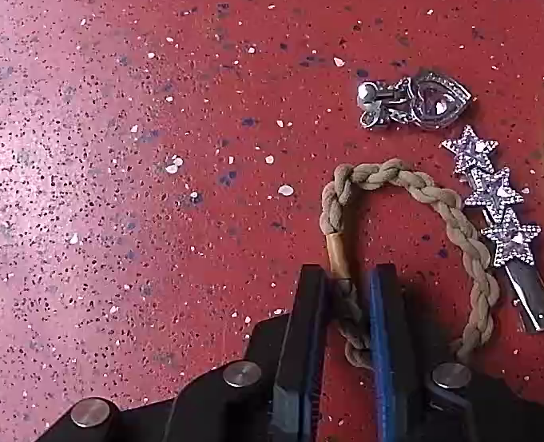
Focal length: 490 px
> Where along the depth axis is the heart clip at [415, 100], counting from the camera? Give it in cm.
I'd say 13.6 cm.
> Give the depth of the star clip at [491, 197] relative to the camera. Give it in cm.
Roughly 13.1 cm.
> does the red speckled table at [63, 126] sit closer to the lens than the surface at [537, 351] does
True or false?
false
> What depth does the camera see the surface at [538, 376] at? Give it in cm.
It's 12.1 cm away.
